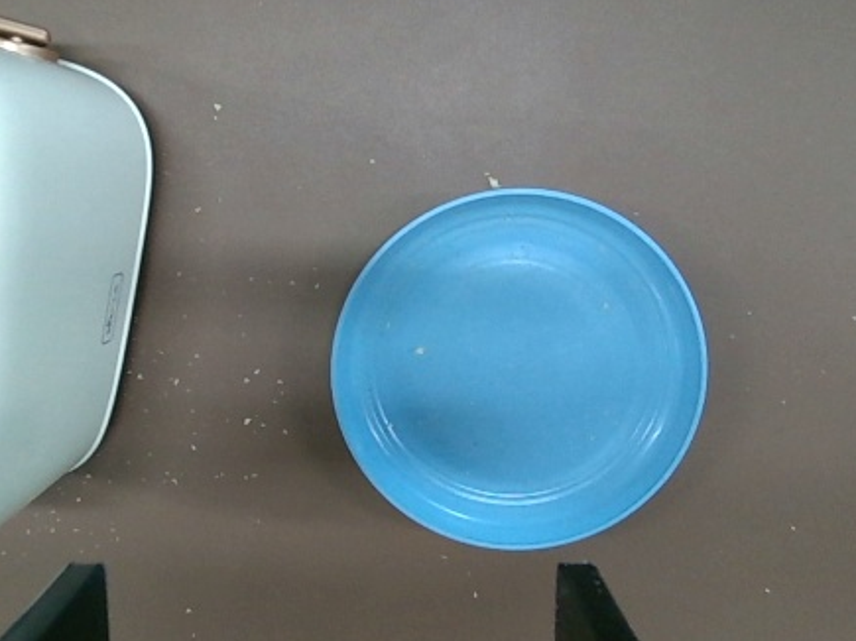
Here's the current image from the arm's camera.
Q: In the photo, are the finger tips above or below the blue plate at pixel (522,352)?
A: below
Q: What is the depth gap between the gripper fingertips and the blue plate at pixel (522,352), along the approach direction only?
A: about 261mm
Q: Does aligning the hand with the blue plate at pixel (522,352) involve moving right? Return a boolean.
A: true
